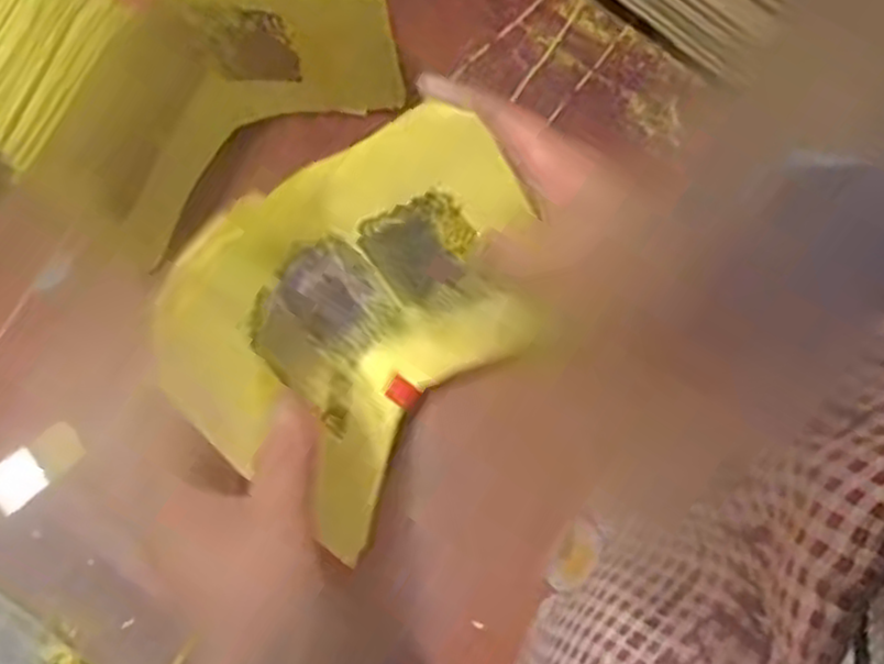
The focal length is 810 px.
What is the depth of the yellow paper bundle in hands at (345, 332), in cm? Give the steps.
Edge pixels: (488, 130), (225, 461)
Physical size: about 19.3 cm
Size in pixels = sqrt((488 - 225)^2 + (461 - 130)^2) = 423 px
Depth = focal length * physical size / size in pixels = 810 * 19.3 / 423 = 37.0 cm
